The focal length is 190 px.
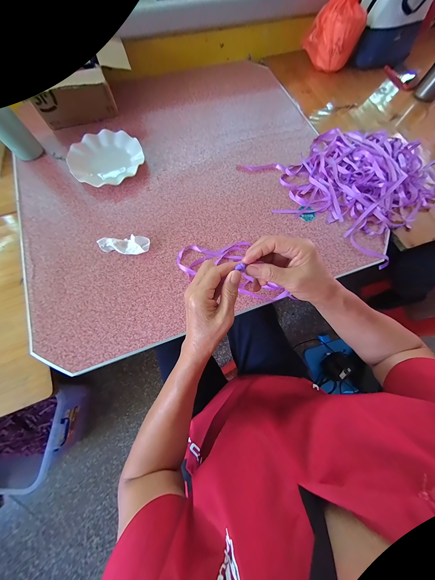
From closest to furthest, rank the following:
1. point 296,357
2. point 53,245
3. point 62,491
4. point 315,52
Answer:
point 53,245, point 296,357, point 315,52, point 62,491

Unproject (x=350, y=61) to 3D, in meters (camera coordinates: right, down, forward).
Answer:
(0.461, -0.798, 0.647)

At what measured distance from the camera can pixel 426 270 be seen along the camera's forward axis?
0.751m

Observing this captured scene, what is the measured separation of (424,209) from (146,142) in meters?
0.763

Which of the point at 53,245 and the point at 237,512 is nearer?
the point at 237,512

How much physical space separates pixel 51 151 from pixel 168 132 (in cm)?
31.7

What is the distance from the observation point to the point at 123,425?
930 millimetres

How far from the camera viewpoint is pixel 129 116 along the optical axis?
1.788ft

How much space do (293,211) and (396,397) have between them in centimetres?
41.2

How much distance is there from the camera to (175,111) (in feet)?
1.843

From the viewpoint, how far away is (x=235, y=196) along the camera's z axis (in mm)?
481

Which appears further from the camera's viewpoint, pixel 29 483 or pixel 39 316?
pixel 29 483

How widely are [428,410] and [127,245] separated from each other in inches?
20.91

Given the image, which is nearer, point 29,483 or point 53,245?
point 53,245

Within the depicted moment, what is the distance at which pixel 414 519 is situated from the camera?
12.9 centimetres

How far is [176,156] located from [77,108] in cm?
28.7

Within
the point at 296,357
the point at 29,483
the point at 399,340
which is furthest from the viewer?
the point at 29,483

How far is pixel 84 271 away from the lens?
1.328ft

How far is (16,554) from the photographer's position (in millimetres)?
770

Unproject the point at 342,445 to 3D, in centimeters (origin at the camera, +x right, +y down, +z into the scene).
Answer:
(12.6, 15.7, 19.0)

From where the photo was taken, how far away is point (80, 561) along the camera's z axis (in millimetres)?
786

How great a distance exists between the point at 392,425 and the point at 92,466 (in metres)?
1.232

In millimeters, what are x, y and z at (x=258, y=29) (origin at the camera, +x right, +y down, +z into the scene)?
(134, -864, 613)
